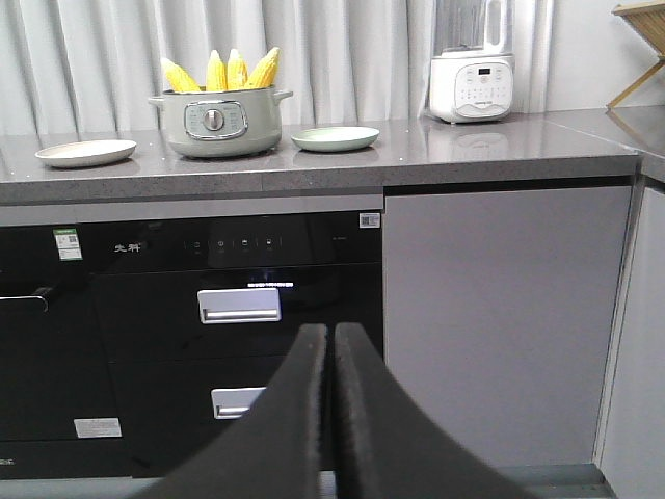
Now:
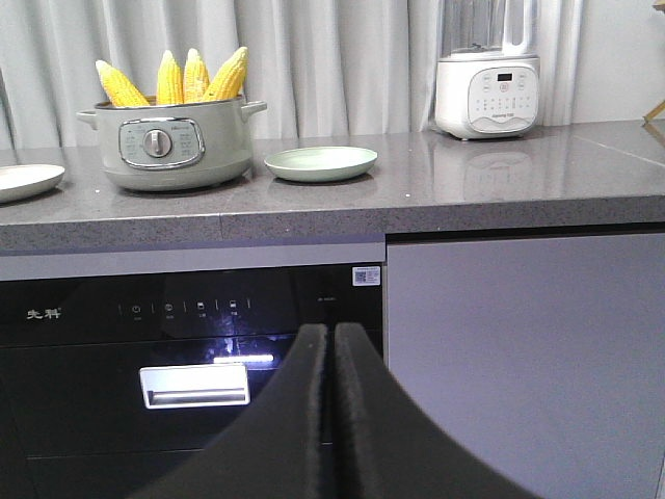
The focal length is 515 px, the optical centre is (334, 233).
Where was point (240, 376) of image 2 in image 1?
[274, 299]
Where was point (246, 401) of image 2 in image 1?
[278, 318]
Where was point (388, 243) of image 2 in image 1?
[385, 195]
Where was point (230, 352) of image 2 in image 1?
[266, 279]
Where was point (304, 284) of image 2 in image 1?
[322, 226]
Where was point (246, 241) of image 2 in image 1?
[280, 192]
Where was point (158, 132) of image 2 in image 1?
[214, 111]
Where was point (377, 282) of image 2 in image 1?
[378, 225]
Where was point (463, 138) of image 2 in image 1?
[452, 122]
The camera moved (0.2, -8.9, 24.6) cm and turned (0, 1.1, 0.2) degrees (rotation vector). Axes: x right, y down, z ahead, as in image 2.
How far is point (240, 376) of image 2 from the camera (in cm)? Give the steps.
In image 1: (274, 299)
Lens distortion: small
Corrected for the turn = (274, 299) rotated by (0, -1.1, -0.2) degrees = (264, 299)
Disparity in y = 299 - 376 = -77 px
Pixels from centre = 299 - 233 = 66 px
Depth = (focal length × move down - pixels from centre × move ahead) / disparity = (515 × (-8.9) - 66 × 24.6) / (-77) = (-4583.5 - 1623.6) / (-77) = -6207.1 / (-77) = 80.6 cm
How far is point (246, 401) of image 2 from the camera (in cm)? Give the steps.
In image 1: (278, 318)
Lens distortion: small
Corrected for the turn = (278, 318) rotated by (0, -1.1, -0.2) degrees = (268, 318)
Disparity in y = 318 - 401 = -83 px
Pixels from centre = 318 - 233 = 85 px
Depth = (focal length × move down - pixels from centre × move ahead) / disparity = (515 × (-8.9) - 85 × 24.6) / (-83) = (-4583.5 - 2091) / (-83) = -6674.5 / (-83) = 80.4 cm
